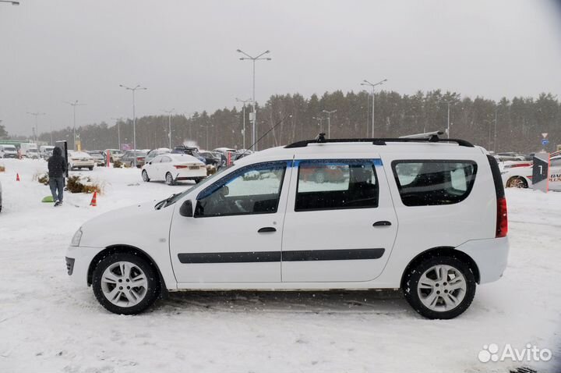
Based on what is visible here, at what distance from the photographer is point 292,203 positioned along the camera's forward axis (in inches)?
169

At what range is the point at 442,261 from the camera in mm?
4266

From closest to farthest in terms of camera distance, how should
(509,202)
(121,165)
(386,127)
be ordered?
(509,202) < (121,165) < (386,127)

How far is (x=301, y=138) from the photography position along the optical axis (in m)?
66.2

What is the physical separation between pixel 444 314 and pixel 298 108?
66.4 m

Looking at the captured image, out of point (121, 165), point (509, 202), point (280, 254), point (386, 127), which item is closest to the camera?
point (280, 254)

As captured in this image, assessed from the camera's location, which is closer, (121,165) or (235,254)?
(235,254)

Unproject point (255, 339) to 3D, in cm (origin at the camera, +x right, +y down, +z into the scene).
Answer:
(-23, 141, 387)

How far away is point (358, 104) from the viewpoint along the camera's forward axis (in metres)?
73.6

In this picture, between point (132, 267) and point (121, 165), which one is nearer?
point (132, 267)

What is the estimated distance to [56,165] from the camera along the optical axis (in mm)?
11875

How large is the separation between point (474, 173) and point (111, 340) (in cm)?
395

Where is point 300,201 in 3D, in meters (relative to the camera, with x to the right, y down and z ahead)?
(0.21, 0.16, 4.32)

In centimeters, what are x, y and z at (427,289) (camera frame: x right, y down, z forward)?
(152, 106, 432)

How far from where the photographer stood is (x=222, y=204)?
14.4 ft

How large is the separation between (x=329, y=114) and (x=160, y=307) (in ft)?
225

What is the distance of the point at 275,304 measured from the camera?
4.74m

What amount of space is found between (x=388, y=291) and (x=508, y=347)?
1.67 m

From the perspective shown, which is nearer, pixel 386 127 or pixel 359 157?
pixel 359 157

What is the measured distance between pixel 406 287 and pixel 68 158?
97.2ft

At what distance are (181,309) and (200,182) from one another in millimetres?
1405

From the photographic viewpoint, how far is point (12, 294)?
5.03 meters

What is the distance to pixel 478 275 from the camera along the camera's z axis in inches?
170
